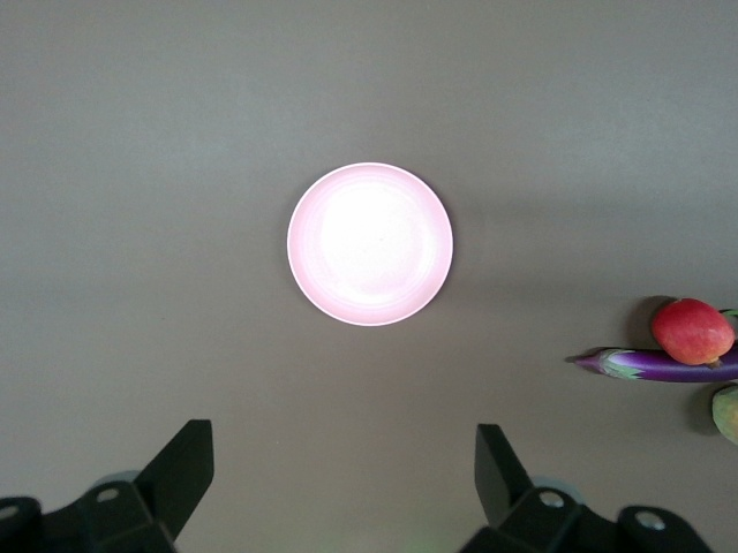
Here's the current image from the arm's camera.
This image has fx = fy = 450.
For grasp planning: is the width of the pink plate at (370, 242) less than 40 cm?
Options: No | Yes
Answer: Yes
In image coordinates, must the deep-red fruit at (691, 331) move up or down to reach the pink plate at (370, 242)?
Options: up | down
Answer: up
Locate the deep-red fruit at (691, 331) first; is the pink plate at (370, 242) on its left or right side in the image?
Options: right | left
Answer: left
